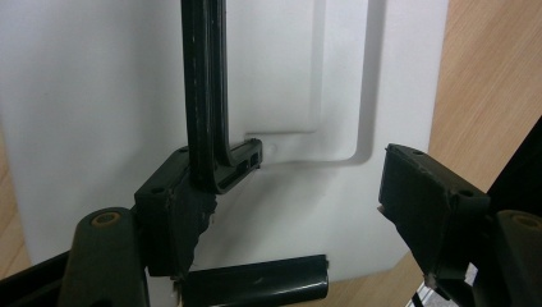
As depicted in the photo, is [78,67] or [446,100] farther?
[446,100]

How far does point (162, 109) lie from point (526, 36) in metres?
0.214

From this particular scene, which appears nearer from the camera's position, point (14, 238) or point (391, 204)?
point (391, 204)

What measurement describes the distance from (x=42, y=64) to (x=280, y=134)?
4.13 inches

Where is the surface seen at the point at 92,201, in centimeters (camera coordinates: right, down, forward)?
(-7.9, 2.1, 12.2)

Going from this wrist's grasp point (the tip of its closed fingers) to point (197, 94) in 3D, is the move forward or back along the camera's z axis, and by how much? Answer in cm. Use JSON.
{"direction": "back", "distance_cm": 4.3}

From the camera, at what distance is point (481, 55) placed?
0.534 ft

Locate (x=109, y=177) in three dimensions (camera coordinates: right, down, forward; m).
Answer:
(-0.072, 0.010, 0.124)

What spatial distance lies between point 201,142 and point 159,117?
0.206 feet

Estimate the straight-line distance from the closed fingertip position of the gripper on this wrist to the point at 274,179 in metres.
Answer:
0.033

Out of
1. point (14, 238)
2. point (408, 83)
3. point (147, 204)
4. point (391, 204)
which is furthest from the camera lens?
point (408, 83)

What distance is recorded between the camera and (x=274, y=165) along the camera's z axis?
0.144 m

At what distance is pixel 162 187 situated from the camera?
0.225 ft

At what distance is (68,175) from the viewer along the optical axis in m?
0.122

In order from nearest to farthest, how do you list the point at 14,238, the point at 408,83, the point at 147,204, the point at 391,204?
the point at 147,204 → the point at 391,204 → the point at 14,238 → the point at 408,83

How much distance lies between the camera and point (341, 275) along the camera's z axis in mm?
167

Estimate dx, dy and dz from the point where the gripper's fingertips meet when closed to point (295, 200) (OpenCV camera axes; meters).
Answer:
(0.004, 0.018, 0.037)

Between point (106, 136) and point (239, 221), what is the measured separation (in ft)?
0.244

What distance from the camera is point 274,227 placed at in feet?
0.492

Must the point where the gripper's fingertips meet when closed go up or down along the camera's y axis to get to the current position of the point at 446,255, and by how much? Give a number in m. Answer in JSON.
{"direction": "down", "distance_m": 0.020}

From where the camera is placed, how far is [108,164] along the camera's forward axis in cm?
12.5

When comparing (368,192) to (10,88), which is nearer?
(10,88)

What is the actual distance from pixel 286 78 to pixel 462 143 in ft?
0.399

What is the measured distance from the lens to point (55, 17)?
0.109m

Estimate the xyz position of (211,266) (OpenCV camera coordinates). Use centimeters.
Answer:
(-3.0, 5.6, 13.8)

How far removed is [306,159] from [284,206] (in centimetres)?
2.8

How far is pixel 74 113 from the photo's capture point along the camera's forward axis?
0.118m
